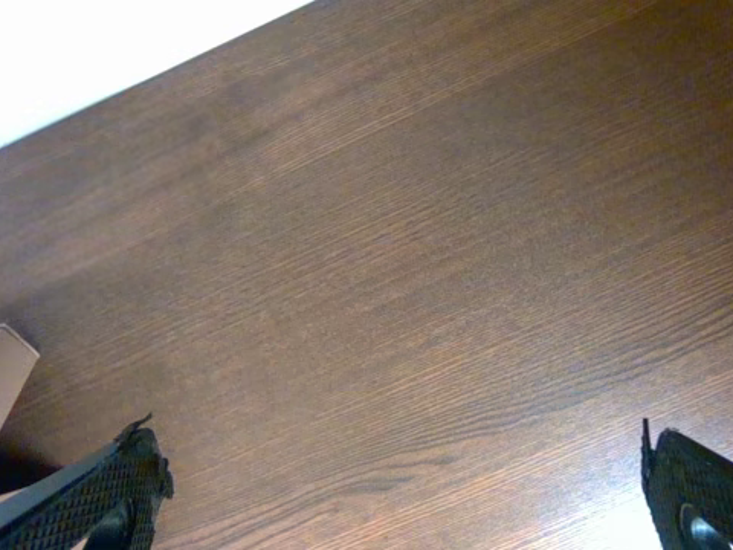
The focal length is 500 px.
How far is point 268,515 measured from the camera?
0.395 meters

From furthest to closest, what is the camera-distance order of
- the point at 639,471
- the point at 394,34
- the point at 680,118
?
the point at 394,34 → the point at 680,118 → the point at 639,471

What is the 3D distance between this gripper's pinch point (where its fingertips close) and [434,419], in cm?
30.3

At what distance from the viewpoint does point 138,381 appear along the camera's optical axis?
0.433 metres

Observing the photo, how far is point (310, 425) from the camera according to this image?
1.314 ft

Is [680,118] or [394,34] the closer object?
[680,118]

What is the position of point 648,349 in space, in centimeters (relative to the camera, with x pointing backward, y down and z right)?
(-36.4, 5.7, 21.7)

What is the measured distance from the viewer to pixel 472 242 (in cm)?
40.2

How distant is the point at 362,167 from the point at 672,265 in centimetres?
26.5

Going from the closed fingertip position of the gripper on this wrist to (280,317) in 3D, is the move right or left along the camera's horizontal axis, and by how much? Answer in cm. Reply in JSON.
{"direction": "left", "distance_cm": 7.8}

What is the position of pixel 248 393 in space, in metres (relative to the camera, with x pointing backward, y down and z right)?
(-0.414, 0.097, -0.096)

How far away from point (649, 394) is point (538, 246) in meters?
0.141

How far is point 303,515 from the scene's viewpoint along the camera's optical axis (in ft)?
1.279

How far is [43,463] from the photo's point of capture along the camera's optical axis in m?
0.436

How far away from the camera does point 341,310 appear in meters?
0.412

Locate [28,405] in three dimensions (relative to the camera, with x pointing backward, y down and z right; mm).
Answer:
(-447, 112, -288)

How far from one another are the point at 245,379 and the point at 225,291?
7.7cm

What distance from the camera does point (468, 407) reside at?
1.250 feet

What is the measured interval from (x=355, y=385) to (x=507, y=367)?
0.122m

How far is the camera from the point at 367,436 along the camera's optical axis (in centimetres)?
39.1

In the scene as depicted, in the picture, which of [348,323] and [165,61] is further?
[165,61]

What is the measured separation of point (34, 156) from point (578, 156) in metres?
0.496

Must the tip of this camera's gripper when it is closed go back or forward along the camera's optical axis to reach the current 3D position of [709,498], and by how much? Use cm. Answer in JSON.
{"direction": "back", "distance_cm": 2.2}

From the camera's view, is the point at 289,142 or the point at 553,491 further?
the point at 289,142

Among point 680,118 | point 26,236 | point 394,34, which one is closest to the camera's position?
point 680,118

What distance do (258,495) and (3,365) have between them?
0.233 m

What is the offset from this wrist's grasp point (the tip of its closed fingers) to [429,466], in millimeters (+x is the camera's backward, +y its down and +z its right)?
(-284, 113, 42)
